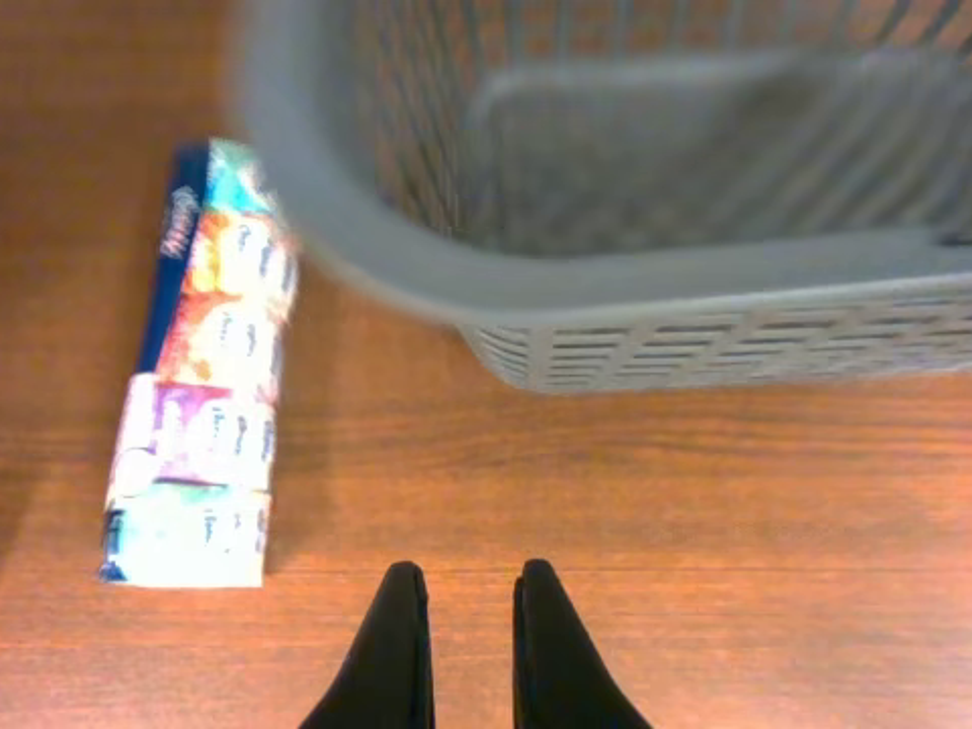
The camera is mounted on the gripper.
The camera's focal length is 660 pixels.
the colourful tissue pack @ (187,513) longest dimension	26 cm
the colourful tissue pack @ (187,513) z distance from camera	34 cm
